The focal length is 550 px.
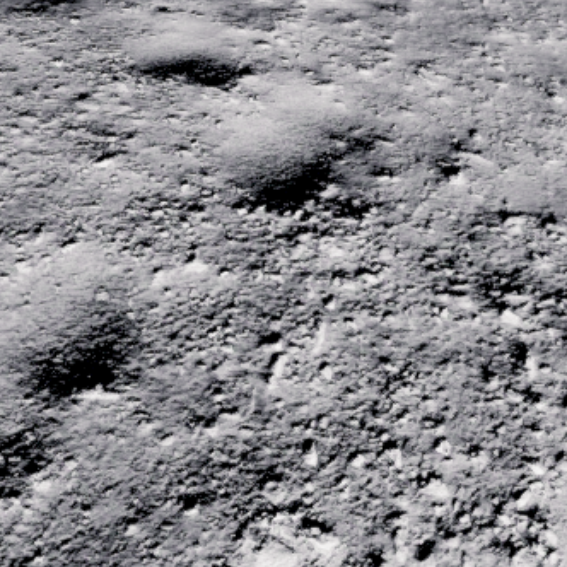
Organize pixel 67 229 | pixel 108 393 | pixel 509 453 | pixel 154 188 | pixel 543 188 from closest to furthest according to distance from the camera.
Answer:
pixel 108 393, pixel 509 453, pixel 67 229, pixel 154 188, pixel 543 188

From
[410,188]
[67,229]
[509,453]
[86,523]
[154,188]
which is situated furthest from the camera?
[410,188]

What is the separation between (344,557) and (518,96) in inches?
123

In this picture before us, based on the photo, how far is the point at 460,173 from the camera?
118 inches

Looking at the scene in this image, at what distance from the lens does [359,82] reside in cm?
343

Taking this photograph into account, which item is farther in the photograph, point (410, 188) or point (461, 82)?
point (461, 82)

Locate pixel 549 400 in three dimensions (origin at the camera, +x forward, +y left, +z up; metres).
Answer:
(2.16, -0.92, -0.41)

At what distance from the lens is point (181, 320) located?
200 centimetres

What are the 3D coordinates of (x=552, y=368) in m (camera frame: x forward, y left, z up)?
(2.26, -0.98, -0.31)

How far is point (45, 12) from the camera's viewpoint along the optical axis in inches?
124

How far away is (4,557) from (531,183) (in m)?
2.90

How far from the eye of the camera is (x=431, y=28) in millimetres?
4178

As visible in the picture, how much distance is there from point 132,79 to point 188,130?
53 centimetres

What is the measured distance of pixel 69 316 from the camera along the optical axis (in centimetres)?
188

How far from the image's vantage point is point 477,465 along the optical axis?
1.91 m

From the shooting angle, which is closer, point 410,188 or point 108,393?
point 108,393

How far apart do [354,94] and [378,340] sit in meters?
1.78

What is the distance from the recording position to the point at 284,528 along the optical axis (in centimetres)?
162

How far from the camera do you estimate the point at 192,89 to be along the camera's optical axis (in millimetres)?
2981

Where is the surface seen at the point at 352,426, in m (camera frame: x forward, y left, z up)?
(1.89, -0.21, -0.47)

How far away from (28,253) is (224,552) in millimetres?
1283

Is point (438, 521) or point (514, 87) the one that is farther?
point (514, 87)

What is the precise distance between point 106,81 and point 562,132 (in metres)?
2.66
